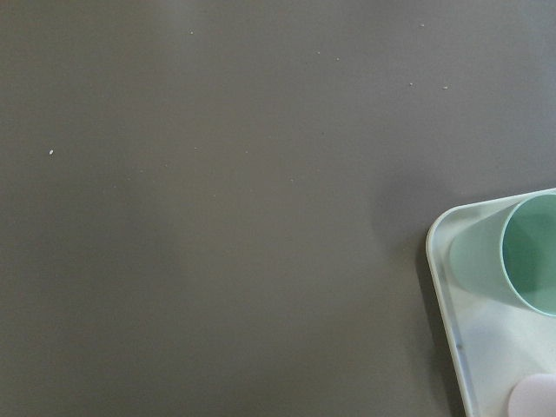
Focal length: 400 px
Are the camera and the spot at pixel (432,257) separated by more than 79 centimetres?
No.
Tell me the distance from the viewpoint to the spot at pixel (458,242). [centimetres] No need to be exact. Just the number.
31
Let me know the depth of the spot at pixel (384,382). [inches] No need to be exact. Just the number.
12
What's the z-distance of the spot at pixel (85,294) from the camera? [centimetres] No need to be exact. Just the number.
30
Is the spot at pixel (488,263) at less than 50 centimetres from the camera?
Yes.
